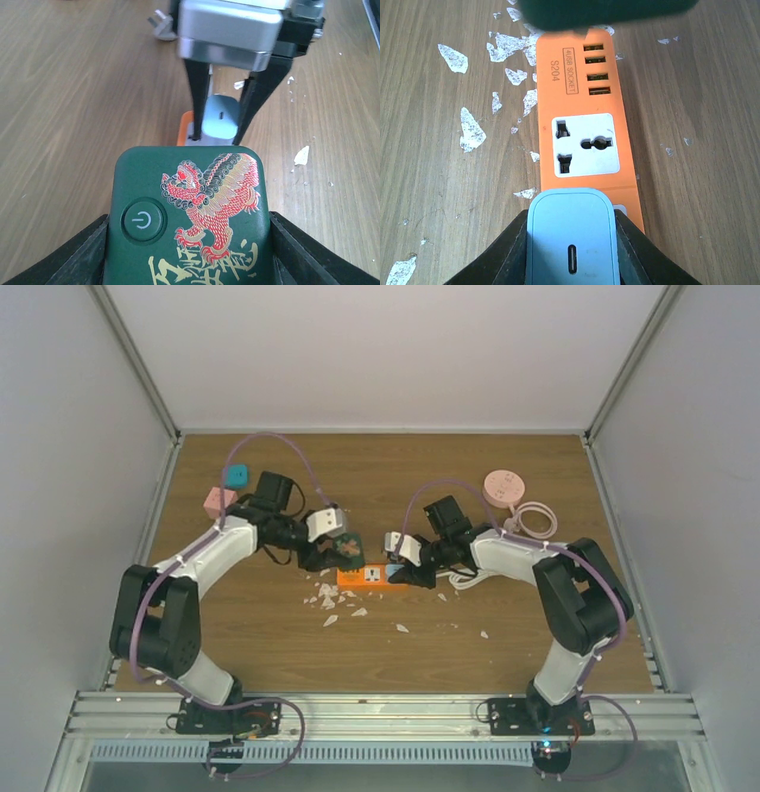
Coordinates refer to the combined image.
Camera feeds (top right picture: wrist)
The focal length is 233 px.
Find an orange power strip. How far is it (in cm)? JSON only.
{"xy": [558, 89], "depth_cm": 13.6}
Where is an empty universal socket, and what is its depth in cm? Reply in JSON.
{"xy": [584, 145], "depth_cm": 12.7}
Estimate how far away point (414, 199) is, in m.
0.15
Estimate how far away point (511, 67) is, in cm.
17.8
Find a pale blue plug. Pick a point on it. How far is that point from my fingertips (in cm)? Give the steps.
Where the fingertips would meet: at (572, 223), depth ≈ 9.6 cm
Pale blue plug: at (571, 238), depth ≈ 7.0 cm
Forward = object depth - fingertip depth = 7.0 - 9.6 = -2.6 cm
Right of the fingertips ≈ 0.0 cm
Down from the fingertips ≈ -0.4 cm
Distance = √(forward² + right² + down²) = √((-2.6)² + 0.0² + (-0.4)²) = 2.6 cm
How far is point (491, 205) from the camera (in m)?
0.14
